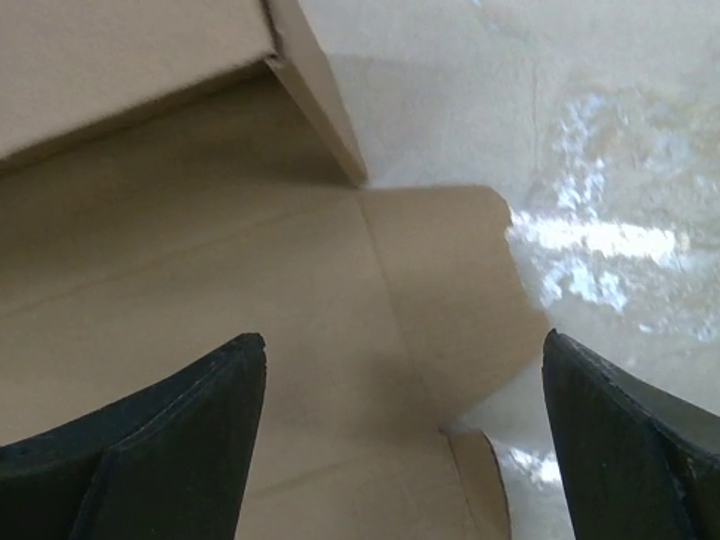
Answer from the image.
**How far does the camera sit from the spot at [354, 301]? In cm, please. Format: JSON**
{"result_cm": 21}

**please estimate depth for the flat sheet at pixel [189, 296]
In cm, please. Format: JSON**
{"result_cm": 22}

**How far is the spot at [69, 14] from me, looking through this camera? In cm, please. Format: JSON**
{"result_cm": 13}

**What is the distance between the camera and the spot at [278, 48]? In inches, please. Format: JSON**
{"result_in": 5}

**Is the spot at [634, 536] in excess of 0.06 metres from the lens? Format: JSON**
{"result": true}

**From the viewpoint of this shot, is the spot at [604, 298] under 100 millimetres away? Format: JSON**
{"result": false}

